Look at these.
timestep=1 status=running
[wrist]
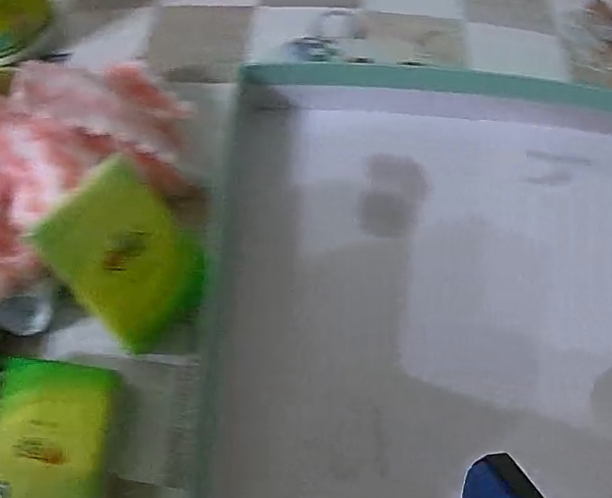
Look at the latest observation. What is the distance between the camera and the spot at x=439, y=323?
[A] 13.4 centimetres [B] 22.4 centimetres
B
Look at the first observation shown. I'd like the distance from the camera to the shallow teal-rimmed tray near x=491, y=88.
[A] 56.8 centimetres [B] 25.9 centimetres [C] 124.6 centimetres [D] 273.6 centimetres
B
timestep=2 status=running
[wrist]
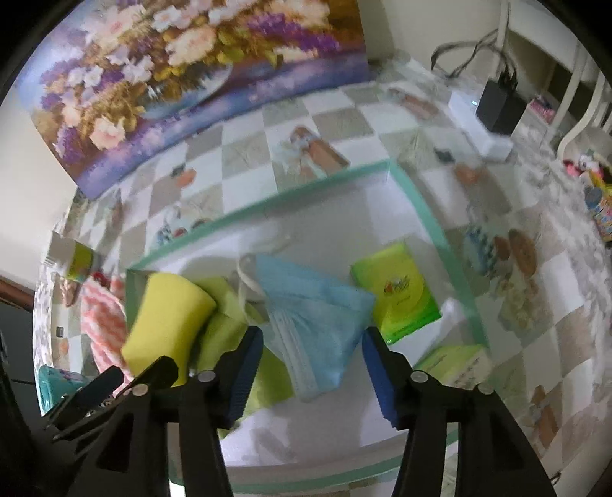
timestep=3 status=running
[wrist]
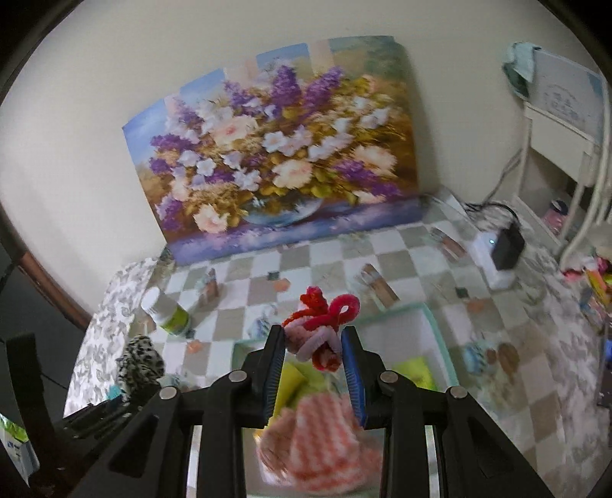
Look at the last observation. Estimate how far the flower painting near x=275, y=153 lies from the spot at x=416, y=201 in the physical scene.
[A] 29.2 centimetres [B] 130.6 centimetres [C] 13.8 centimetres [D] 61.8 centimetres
A
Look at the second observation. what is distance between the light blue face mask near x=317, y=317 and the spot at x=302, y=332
1.5 centimetres
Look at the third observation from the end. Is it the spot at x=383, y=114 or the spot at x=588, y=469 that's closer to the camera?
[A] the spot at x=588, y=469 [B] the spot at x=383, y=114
A
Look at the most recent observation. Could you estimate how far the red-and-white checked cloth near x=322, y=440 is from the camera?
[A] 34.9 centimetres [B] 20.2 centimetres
B
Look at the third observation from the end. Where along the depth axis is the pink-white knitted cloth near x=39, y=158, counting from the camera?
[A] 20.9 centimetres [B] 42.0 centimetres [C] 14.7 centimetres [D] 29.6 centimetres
A
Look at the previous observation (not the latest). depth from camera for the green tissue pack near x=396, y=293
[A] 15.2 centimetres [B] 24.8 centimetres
A
